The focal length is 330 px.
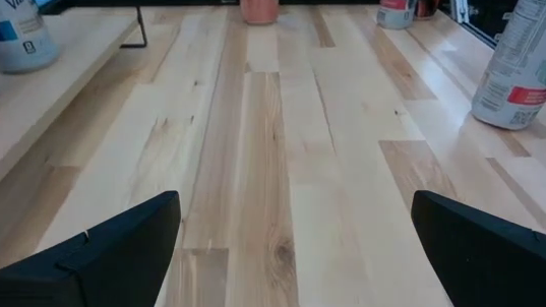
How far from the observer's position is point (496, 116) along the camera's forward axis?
0.316 metres

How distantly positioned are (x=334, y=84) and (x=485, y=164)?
17.7cm

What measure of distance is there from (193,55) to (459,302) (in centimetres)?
43.6

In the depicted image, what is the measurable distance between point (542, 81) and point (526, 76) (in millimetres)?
14

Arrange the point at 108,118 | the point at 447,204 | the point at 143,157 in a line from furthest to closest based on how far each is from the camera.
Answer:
the point at 108,118
the point at 143,157
the point at 447,204

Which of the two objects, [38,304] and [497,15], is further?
[497,15]

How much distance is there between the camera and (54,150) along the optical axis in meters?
0.293

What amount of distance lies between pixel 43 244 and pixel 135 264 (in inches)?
7.49

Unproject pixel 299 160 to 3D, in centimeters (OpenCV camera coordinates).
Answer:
(2.3, 0.6, 28.7)

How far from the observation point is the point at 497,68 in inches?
11.81

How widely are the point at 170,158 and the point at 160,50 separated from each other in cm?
24.5

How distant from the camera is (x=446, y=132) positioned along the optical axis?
319mm

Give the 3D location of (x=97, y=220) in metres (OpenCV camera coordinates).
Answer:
(-0.127, 0.048, 0.234)

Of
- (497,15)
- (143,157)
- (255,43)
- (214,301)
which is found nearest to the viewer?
(214,301)

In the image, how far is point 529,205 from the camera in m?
0.251

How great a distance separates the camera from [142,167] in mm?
278

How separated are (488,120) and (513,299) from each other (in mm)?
305

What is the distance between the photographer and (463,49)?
474 millimetres

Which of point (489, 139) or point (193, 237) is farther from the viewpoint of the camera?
point (489, 139)

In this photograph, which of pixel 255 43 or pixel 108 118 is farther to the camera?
pixel 255 43

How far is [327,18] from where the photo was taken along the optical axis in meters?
0.567

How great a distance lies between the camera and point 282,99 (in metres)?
0.365

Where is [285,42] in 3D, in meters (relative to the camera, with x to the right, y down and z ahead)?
(0.018, -0.166, 0.487)
